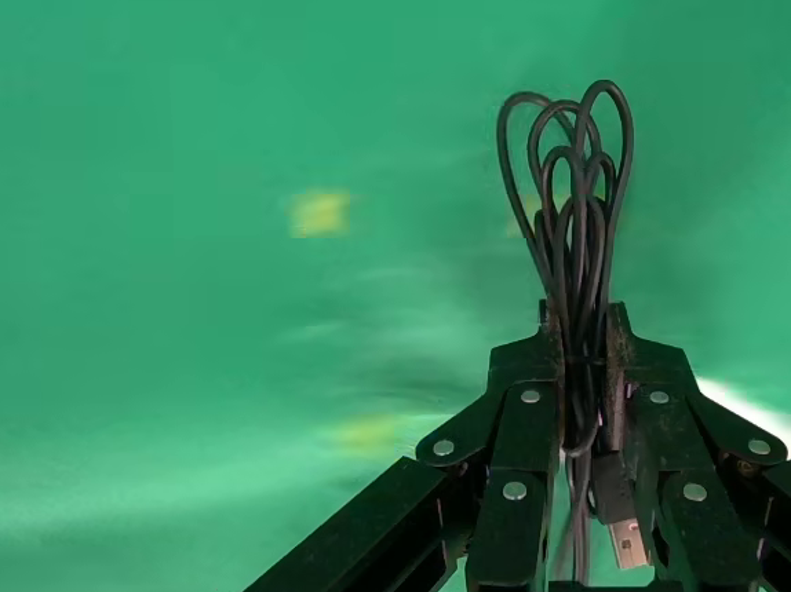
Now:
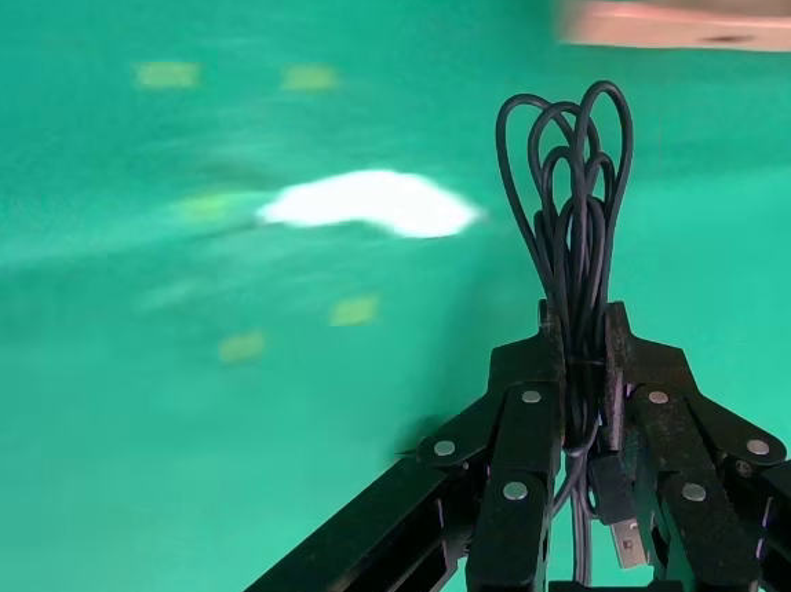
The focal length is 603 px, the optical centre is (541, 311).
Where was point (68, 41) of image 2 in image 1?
[72, 185]
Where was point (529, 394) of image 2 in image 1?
on the gripper
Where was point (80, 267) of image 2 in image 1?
[69, 536]
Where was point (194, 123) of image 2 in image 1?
[253, 301]
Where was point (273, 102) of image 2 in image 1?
[374, 265]
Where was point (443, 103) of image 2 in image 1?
[641, 256]
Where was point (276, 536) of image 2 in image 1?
out of view
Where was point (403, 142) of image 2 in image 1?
hidden
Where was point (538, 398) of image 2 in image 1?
on the gripper
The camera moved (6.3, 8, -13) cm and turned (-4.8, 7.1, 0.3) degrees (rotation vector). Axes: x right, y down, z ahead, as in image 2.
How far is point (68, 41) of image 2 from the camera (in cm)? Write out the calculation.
In image 1: (72, 185)
Lens distortion: small
Corrected for the turn = (72, 185) rotated by (4.8, -7.1, -0.3) degrees = (-76, 116)
Parallax in x = -76 - 68 = -144 px
Pixels from centre = -76 - 541 = -617 px
Depth = (focal length * move right - pixels from centre * move ahead) / parallax = (603 * 6.3 - (-617) * (-13)) / (-144) = (3798.9 - 8021) / (-144) = -4222.1 / (-144) = 29.3 cm
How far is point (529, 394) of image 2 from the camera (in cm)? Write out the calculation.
In image 1: it moves with the camera, so can't triangulate
Estimated depth ≈ 11.7 cm
